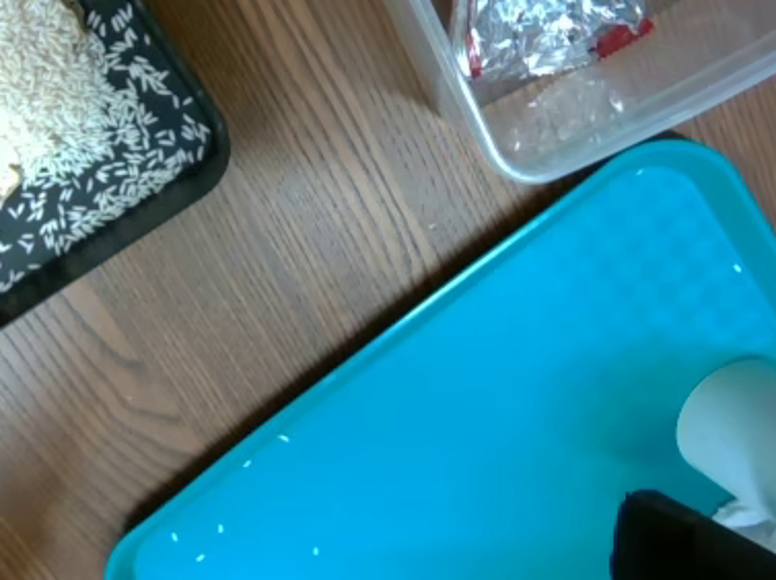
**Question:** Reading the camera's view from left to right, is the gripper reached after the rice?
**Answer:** yes

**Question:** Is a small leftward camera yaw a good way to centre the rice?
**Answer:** yes

